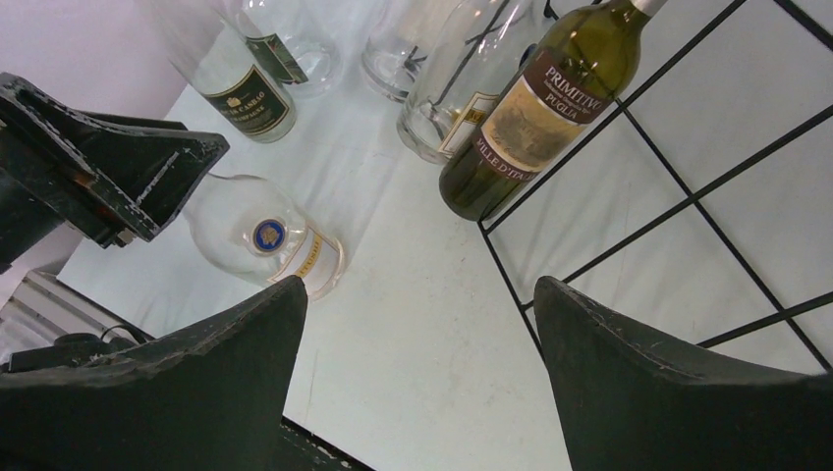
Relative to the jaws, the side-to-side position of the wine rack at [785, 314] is 0.209 meters right.
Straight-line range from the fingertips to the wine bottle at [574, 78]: 0.228 meters.
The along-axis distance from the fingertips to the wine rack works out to 0.035 meters.
